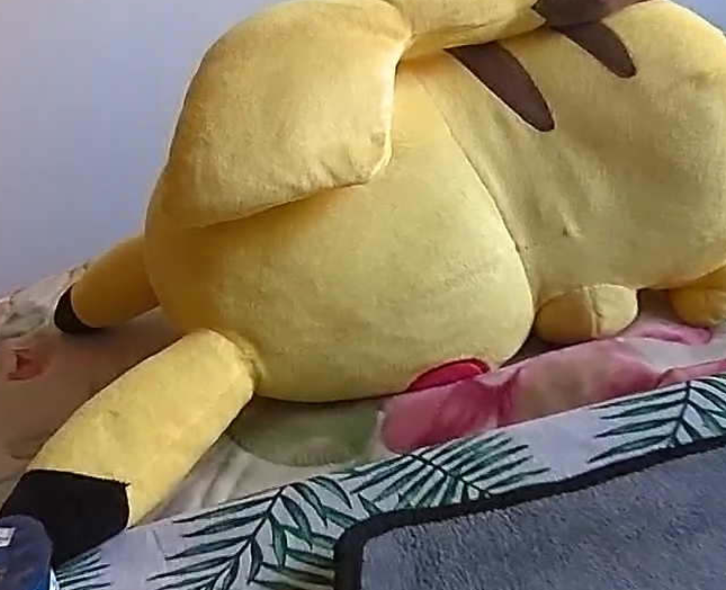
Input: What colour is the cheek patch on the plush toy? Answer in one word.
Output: Red
Input: am i right that the big yellow plush toy @ (472, 203) is further from camera than the grey-blue towel @ (708, 588)
Return JSON.
Output: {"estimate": true}
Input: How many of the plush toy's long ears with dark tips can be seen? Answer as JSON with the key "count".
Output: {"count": 2}
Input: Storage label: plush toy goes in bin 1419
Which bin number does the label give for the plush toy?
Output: The label says the plush toy goes in bin 1419.
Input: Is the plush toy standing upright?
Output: No, it's lying down.
